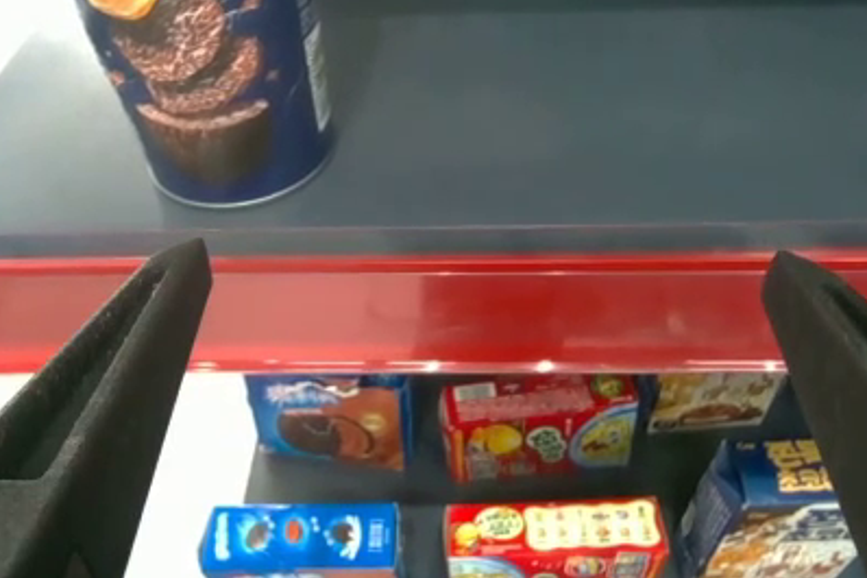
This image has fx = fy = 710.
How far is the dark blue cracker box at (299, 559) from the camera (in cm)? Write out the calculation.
True size ≈ 13.6 cm
Edge pixels: (199, 559), (399, 559)
Size in pixels = 399 - 199 = 200 px
Distance from the camera = focal length · true size / size in pixels = 710 · 13.6 / 200 = 48.3 cm
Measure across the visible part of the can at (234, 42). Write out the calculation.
True size ≈ 6.0 cm
Edge pixels: (104, 65), (319, 28)
Size in pixels = √((319 - 104)² + (65 - 28)²) = 218 px
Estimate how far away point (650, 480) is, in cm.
58.1
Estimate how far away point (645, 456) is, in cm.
59.4
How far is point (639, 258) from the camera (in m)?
0.210
